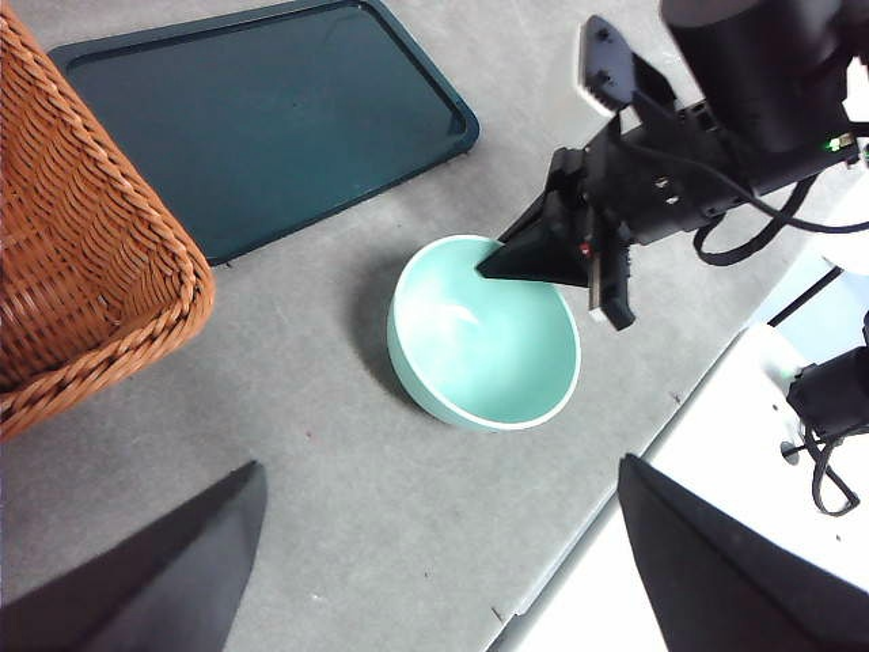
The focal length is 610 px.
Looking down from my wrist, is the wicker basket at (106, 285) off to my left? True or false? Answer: true
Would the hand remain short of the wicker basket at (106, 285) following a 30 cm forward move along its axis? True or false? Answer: false
